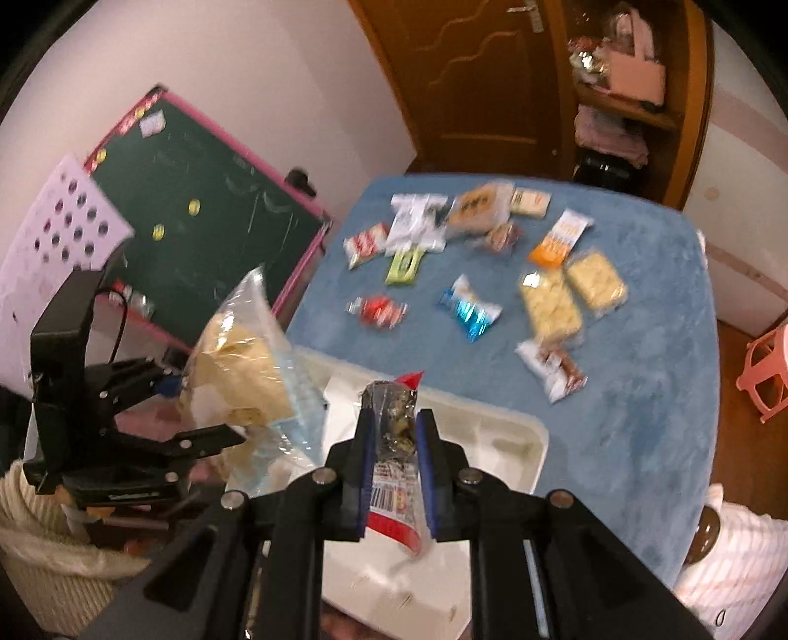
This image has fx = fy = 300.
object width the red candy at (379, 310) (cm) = 4.5
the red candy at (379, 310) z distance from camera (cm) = 40.7
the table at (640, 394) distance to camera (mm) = 264
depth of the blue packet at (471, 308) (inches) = 14.6
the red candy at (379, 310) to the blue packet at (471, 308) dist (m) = 0.122
